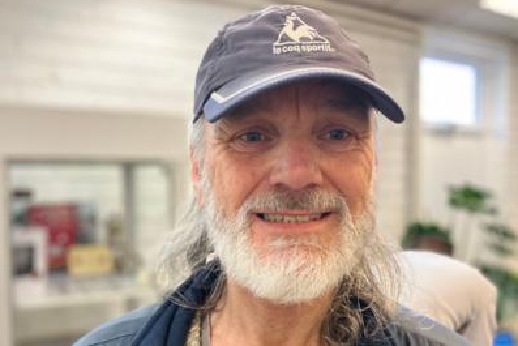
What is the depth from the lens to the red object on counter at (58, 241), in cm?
225.0
